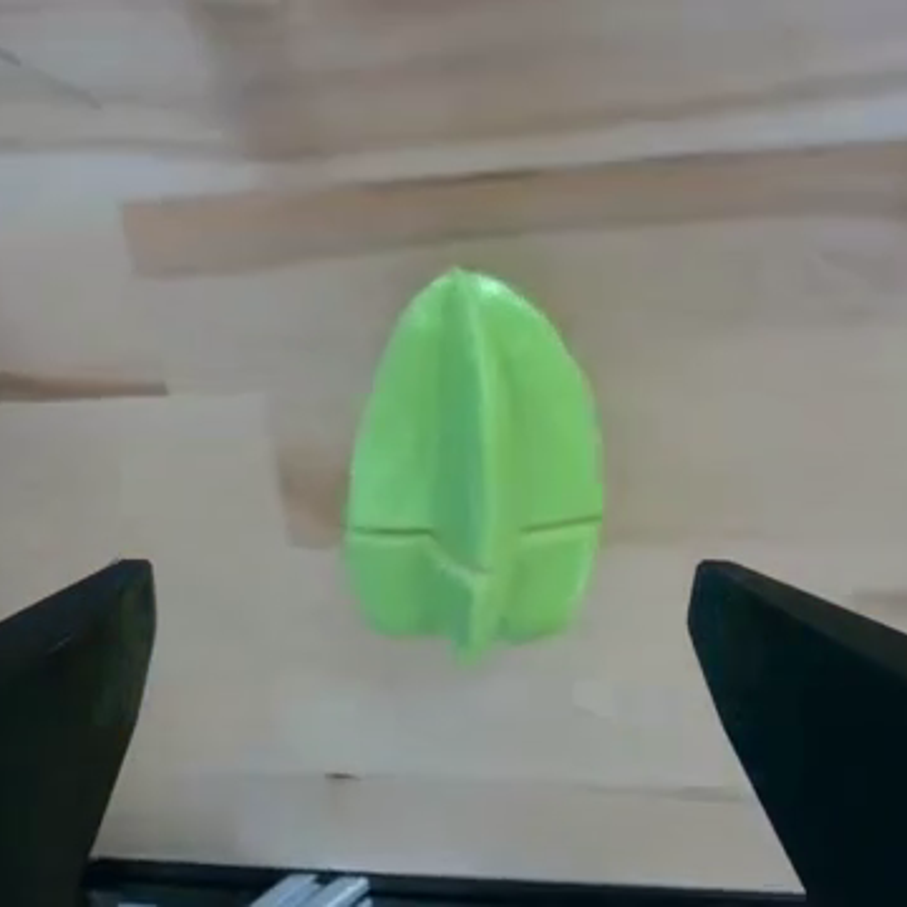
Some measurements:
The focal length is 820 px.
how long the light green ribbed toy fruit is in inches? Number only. 2.6
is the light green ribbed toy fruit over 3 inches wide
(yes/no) No
